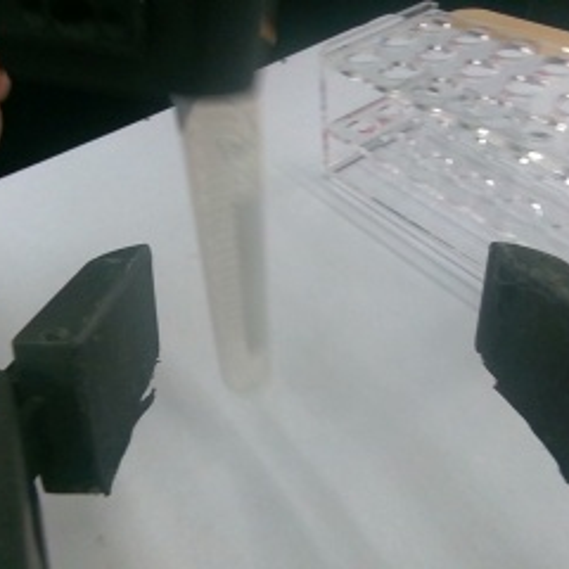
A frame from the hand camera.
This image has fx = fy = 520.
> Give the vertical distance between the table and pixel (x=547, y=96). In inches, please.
It's 2.7 inches up.
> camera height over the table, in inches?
The camera is at 7.0 inches.
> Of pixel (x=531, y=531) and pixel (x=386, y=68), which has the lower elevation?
Pixel (x=531, y=531) is lower.
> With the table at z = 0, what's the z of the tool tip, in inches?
I'd estimate 3.6 inches.
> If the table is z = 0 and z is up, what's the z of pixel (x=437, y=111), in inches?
Its height is 2.5 inches.
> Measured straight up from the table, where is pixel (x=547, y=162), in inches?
It's 2.6 inches up.
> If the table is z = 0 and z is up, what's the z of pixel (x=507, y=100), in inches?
It's 2.7 inches up.
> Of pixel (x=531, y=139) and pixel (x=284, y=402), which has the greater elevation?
Pixel (x=531, y=139) is higher.
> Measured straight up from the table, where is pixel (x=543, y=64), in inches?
Its height is 2.7 inches.
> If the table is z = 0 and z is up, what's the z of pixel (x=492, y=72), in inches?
It's 2.7 inches up.
